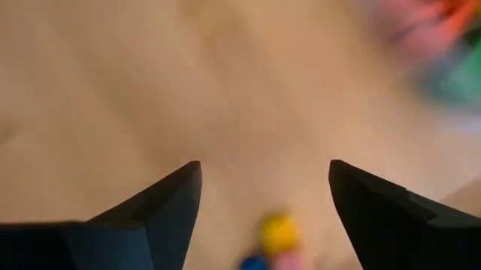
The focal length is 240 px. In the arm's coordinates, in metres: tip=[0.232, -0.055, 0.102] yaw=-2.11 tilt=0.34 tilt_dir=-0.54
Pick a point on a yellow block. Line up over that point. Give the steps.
Yellow block: at (278, 230)
Where the gripper would land: (252, 152)
Gap right in the picture: about 0.023 m
Gap up in the picture: about -0.067 m
Picture right, in the arm's axes = (cos(yaw), sin(yaw)) = (cos(-2.11), sin(-2.11)) = (-0.513, -0.858)
Picture up, in the arm's axes = (-sin(yaw), cos(yaw)) = (0.858, -0.513)
Move = gap right * picture right + gap up * picture up = 0.023 * (-0.513, -0.858) + (-0.067) * (0.858, -0.513) = (-0.069, 0.015) m
Target = tip + move = (0.232, -0.055) + (-0.069, 0.015) = (0.163, -0.040) m
Distance to move = sqrt((-0.069)^2 + 0.015^2) = 0.071 m
Already lined up (within 0.02 m)? 0.071 >= 0.02, so no
